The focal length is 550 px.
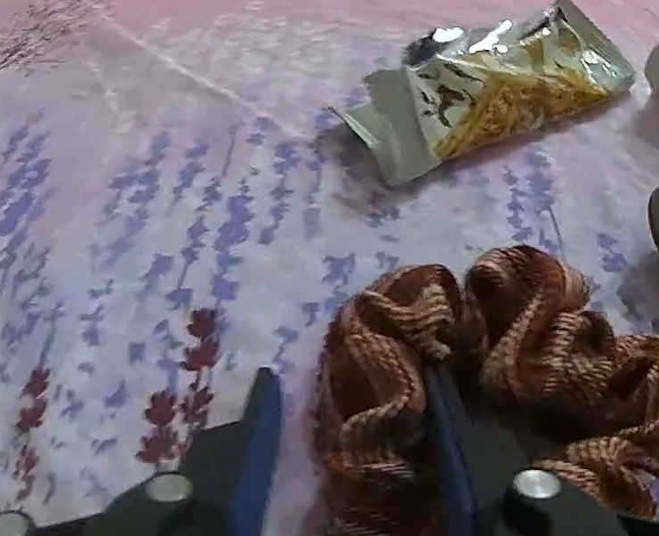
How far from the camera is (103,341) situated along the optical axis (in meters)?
0.15

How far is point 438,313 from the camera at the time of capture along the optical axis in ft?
0.38

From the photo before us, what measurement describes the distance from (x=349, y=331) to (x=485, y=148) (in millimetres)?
110

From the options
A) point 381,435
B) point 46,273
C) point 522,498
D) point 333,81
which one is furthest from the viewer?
point 333,81

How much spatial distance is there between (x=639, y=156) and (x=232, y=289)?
16.8cm

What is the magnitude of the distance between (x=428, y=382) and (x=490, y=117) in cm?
11.6

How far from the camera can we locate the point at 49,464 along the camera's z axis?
0.12m

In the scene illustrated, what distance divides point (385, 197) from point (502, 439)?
0.10 m

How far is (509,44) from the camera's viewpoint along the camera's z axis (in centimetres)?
20.4

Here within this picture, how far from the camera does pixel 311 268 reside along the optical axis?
0.527 feet

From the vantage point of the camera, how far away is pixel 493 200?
17.7cm

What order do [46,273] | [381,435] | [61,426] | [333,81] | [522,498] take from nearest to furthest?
[522,498]
[381,435]
[61,426]
[46,273]
[333,81]

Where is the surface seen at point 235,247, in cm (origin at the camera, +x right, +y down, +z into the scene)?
(-2.9, -0.6, 16.7)

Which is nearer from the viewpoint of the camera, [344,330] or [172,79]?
[344,330]

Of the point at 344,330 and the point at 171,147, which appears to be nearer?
the point at 344,330

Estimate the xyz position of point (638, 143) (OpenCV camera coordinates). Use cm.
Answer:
(13.0, -5.2, 20.0)

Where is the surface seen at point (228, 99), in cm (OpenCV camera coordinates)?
(-4.2, -6.9, 21.6)

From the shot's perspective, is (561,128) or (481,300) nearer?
(481,300)

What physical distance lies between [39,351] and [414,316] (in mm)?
108

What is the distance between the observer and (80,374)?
5.49 inches

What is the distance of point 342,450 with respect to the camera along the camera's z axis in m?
0.10

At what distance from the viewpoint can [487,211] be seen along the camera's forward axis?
174mm

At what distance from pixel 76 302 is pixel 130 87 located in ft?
0.38
